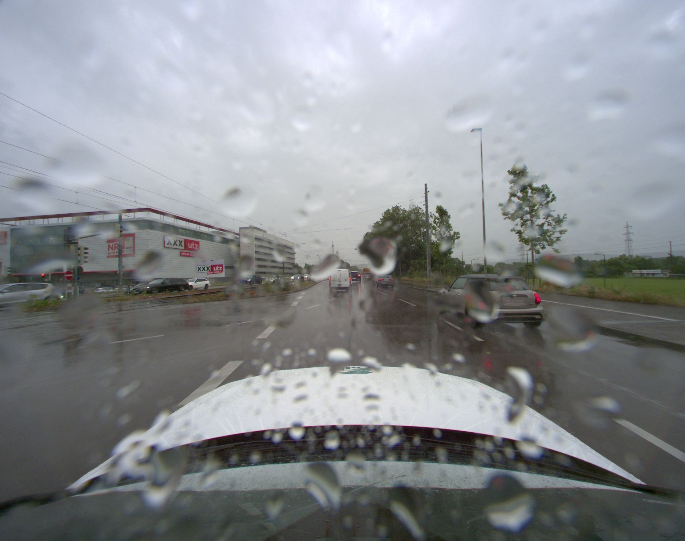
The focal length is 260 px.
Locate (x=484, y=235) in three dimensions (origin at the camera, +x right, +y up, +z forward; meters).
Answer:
(10.49, 2.55, 19.62)

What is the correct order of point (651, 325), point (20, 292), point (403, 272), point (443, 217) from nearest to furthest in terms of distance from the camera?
point (651, 325) < point (20, 292) < point (443, 217) < point (403, 272)

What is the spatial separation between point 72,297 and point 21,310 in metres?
2.69

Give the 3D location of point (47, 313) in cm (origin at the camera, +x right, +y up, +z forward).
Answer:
(-1610, -238, 1377)

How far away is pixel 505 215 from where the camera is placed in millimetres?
16306

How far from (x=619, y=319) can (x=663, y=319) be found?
85cm

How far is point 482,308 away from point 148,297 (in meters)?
23.1

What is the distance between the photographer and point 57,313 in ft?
44.2

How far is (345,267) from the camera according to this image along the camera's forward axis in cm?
1874

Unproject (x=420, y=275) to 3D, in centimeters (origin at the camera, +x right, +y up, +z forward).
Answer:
(1019, -91, 3553)

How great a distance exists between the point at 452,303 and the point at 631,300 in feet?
24.1

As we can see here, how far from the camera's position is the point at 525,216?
1715 centimetres

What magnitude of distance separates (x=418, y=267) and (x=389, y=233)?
11999 millimetres

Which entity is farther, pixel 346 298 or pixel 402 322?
pixel 346 298

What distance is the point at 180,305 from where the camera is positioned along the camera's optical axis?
1341cm

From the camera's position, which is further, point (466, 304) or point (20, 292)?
point (20, 292)

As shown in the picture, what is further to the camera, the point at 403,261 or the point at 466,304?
the point at 403,261

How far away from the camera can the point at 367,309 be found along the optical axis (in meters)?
10.1

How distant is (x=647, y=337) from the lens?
5.30 meters

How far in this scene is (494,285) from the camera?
6.24 metres

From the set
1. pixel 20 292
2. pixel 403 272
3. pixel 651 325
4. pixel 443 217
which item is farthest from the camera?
pixel 403 272

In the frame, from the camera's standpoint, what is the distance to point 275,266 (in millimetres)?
16593

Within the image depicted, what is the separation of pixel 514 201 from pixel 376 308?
42.1 feet
